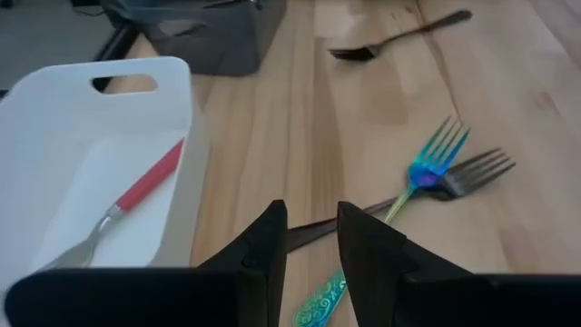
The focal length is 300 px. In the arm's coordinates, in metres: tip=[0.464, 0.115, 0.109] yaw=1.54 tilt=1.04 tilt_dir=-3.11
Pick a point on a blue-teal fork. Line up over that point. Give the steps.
Blue-teal fork: pixel (427, 168)
Going straight down, the gripper lands at: (326, 300)
Gap right in the picture ≈ 0.088 m
Gap up in the picture ≈ 0.095 m
Picture right, in the arm's axes = (cos(yaw), sin(yaw)) = (cos(1.54), sin(1.54)) = (0.031, 1.000)
Picture up, in the arm's axes = (-sin(yaw), cos(yaw)) = (-1.000, 0.031)
Move = gap right × picture right + gap up × picture up = 0.088 × (0.031, 1.000) + 0.095 × (-1.000, 0.031) = (-0.092, 0.091) m
New position = tip + move = (0.464, 0.115) + (-0.092, 0.091) = (0.372, 0.206) m
Distance to move = √((-0.092)² + 0.091²) = 0.129 m
Lined up already (within 0.02 m)? 0.129 ≥ 0.02, so no
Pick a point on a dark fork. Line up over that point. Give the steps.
Dark fork: pixel (472, 173)
Going straight down, the gripper lands at: (326, 300)
Gap right in the picture ≈ 0.125 m
Gap up in the picture ≈ 0.093 m
Picture right, in the arm's axes = (cos(yaw), sin(yaw)) = (cos(1.54), sin(1.54)) = (0.031, 1.000)
Picture up, in the arm's axes = (-sin(yaw), cos(yaw)) = (-1.000, 0.031)
Move = gap right × picture right + gap up × picture up = 0.125 × (0.031, 1.000) + 0.093 × (-1.000, 0.031) = (-0.089, 0.128) m
New position = tip + move = (0.464, 0.115) + (-0.089, 0.128) = (0.375, 0.243) m
Distance to move = √((-0.089)² + 0.128²) = 0.156 m
Lined up already (within 0.02 m)? 0.156 ≥ 0.02, so no
